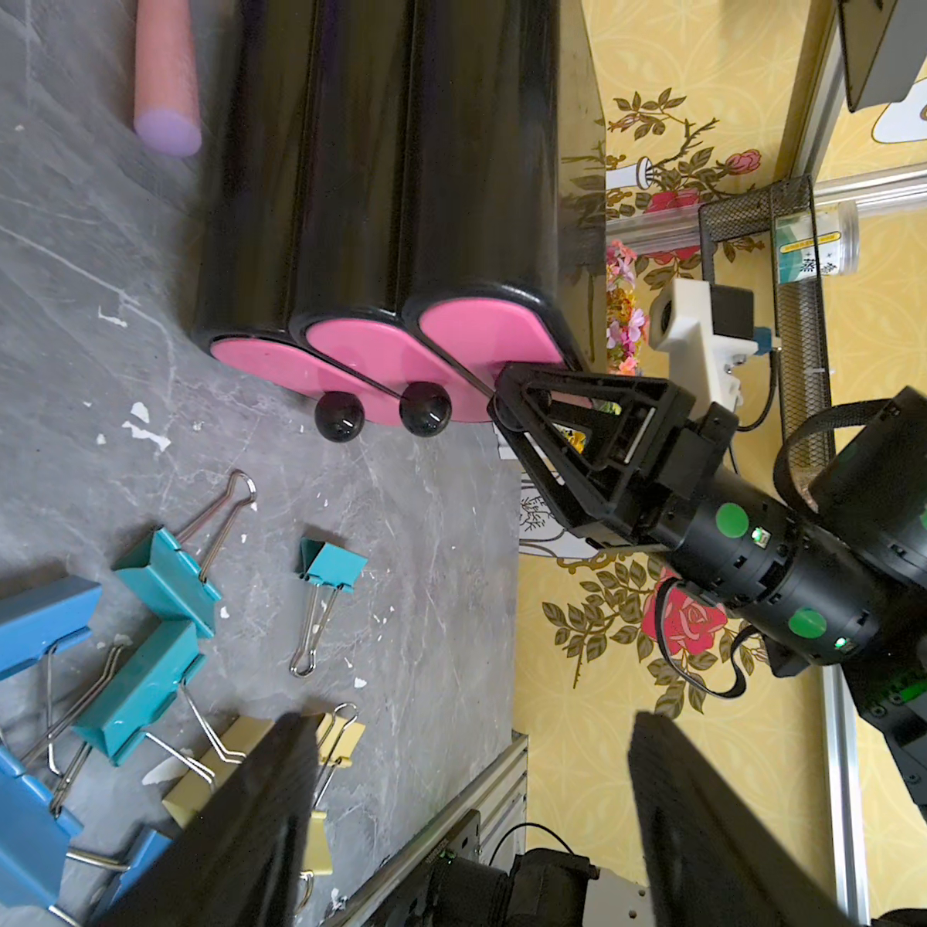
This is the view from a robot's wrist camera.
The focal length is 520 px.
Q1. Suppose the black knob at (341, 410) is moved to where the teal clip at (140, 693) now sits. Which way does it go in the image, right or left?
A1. Left

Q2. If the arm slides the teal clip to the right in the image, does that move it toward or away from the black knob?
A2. Toward

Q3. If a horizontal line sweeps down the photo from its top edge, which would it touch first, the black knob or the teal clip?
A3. The black knob

